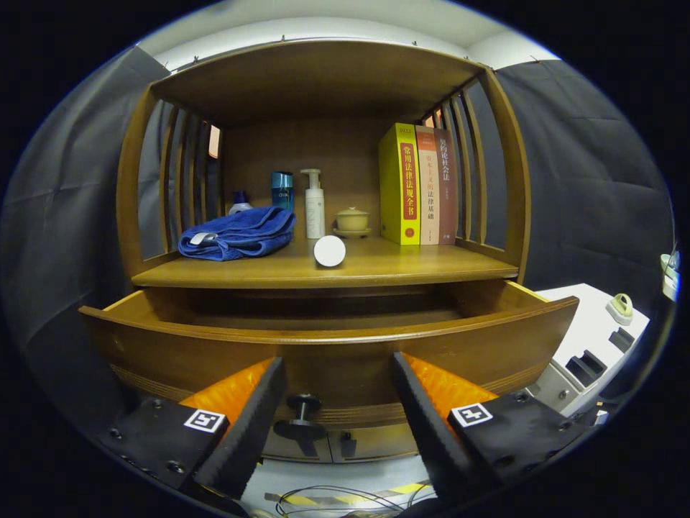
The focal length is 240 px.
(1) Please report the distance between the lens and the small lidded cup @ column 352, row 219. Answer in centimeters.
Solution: 50 centimetres
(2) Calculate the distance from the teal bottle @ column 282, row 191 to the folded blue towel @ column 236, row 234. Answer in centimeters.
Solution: 21 centimetres
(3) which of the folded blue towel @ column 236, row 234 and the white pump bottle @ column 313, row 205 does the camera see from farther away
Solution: the white pump bottle
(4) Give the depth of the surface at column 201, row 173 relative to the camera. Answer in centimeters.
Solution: 42 centimetres
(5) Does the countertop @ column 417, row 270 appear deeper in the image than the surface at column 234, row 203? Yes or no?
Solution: no
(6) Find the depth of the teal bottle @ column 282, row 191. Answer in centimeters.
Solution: 49 centimetres
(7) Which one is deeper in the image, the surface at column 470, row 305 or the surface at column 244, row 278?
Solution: the surface at column 470, row 305
